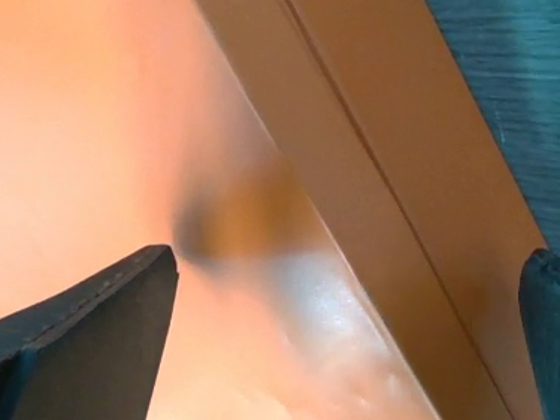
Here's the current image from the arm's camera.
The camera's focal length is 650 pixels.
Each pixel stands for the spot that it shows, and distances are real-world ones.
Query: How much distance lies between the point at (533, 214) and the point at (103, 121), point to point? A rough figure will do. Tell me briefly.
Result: Looks like 4 inches.
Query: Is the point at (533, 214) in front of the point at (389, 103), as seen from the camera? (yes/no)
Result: No
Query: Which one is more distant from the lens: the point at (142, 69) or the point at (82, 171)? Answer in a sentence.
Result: The point at (82, 171) is more distant.
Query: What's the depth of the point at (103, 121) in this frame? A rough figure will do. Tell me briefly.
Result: Roughly 6 inches from the viewpoint.
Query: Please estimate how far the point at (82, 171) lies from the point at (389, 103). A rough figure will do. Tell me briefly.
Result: Roughly 3 inches.
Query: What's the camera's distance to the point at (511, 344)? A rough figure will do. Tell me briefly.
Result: Maybe 6 inches.
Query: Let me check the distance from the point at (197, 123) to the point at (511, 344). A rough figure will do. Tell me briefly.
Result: Close to 3 inches.
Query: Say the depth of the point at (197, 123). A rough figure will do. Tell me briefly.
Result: 5 inches from the camera.
